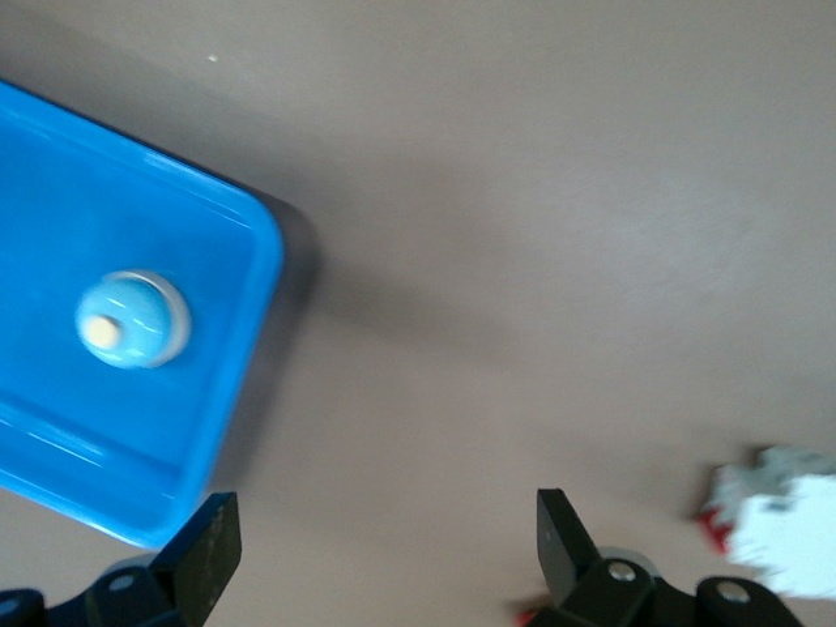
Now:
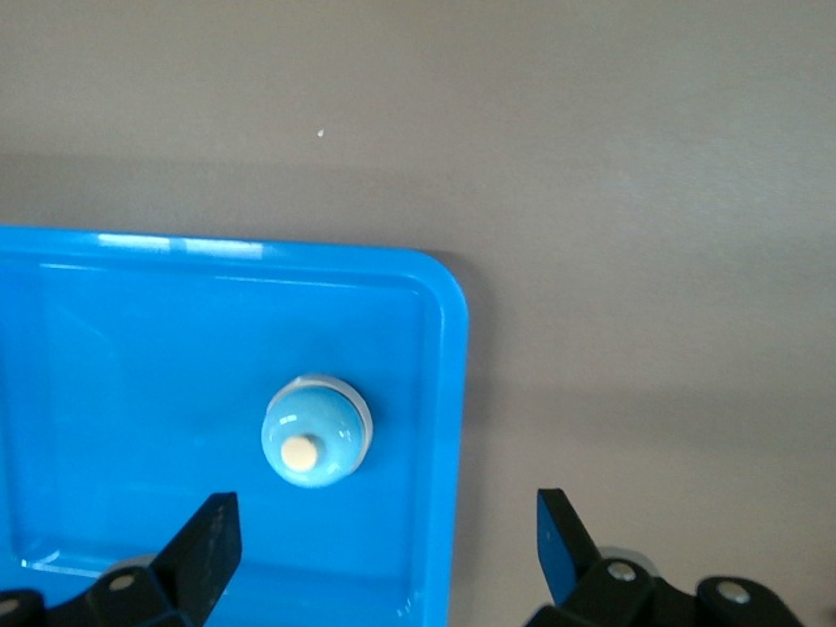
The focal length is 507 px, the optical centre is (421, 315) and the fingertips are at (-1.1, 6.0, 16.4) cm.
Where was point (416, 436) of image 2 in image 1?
[217, 354]
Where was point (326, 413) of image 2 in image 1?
[138, 306]
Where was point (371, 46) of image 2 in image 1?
out of view
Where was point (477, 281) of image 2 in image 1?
[306, 238]
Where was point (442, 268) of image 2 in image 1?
[272, 222]
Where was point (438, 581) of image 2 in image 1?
[199, 477]
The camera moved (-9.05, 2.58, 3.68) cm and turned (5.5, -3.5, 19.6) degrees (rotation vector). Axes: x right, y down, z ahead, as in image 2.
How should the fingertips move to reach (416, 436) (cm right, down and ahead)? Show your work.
In image 1: (217, 354)
Lens distortion: small
Corrected for the turn = (217, 354) rotated by (-5.5, 3.5, -19.6) degrees = (281, 462)
Shift in x = 281 − 416 = -135 px
Pixels from centre = 281 − 421 = -140 px
Depth = (focal length × move right − pixels from centre × move ahead) / shift = (507 × (-9.05) − (-140) × 3.68) / (-135) = (-4588.35 − (-515.2)) / (-135) = -4073.15 / (-135) = 30.2 cm
Right of the camera = (x − centre x) × depth / focal length = (416 − 421) × 30.2 / 507 = -0.3 cm
Down from the camera = (y − centre y) × depth / focal length = (436 − 315) × 30.2 / 507 = 7.2 cm
Offset = (right, down, depth) − fingertips = (-0.3, 7.2, 30.2) − (-1.1, 6.0, 16.4) = (0.8, 1.2, 13.8) cm
Between the fingers? no
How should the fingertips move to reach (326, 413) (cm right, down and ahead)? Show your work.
In image 1: (138, 306)
Lens distortion: small
Corrected for the turn = (138, 306) rotated by (-5.5, 3.5, -19.6) degrees = (195, 442)
Shift in x = 195 − 326 = -131 px
Pixels from centre = 195 − 421 = -226 px
Depth = (focal length × move right − pixels from centre × move ahead) / shift = (507 × (-9.05) − (-226) × 3.68) / (-131) = (-4588.35 − (-831.68)) / (-131) = -3756.67 / (-131) = 28.7 cm
Right of the camera = (x − centre x) × depth / focal length = (326 − 421) × 28.7 / 507 = -5.4 cm
Down from the camera = (y − centre y) × depth / focal length = (413 − 315) × 28.7 / 507 = 5.5 cm
Offset = (right, down, depth) − fingertips = (-5.4, 5.5, 28.7) − (-1.1, 6.0, 16.4) = (-4.3, -0.5, 12.3) cm
Between the fingers? no
